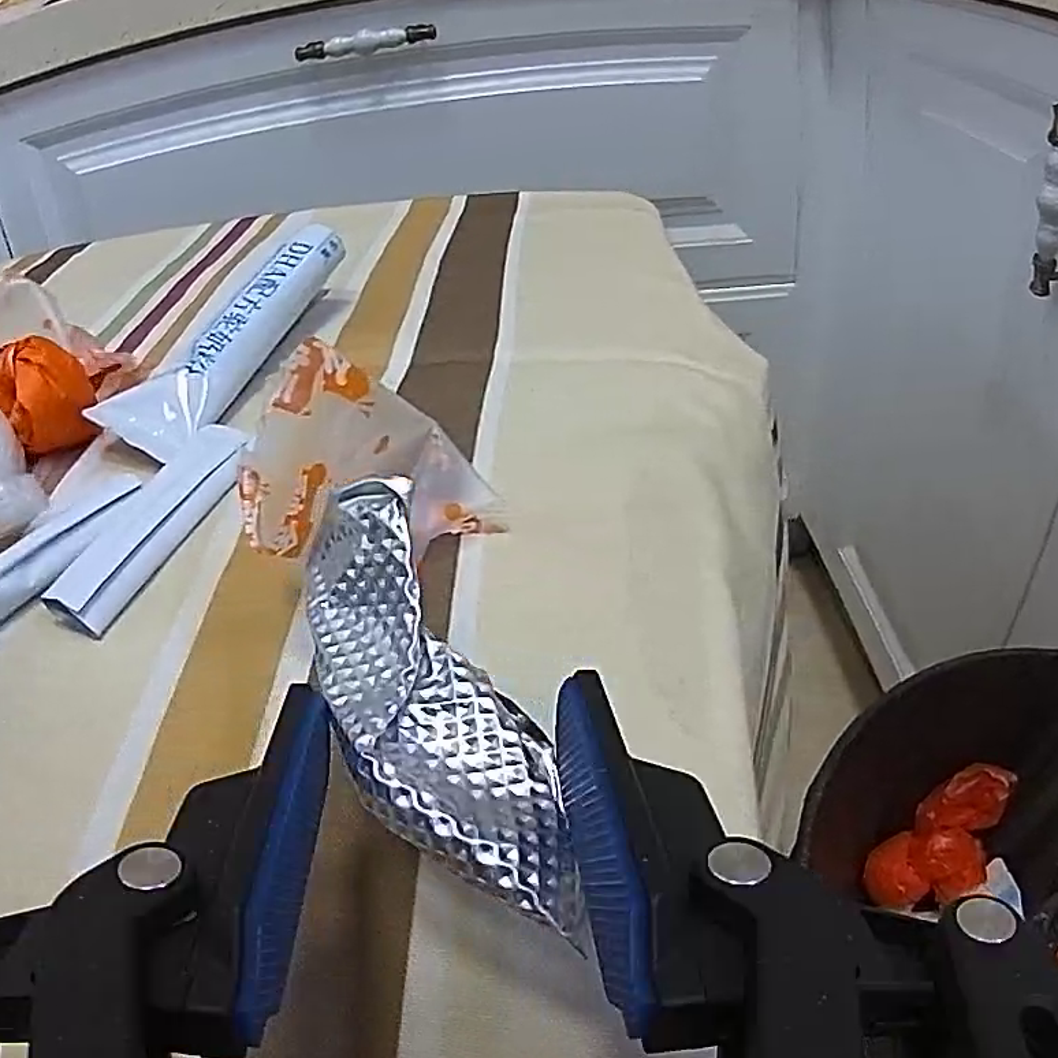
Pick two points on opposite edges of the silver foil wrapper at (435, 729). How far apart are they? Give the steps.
Actual size ≈ 2.5 cm
Edges: (353, 777), (499, 694)
Size in pixels = √((499 − 353)² + (777 − 694)²) = 168 px
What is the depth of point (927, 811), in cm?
37.1
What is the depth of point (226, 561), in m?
0.218
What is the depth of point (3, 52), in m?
0.600
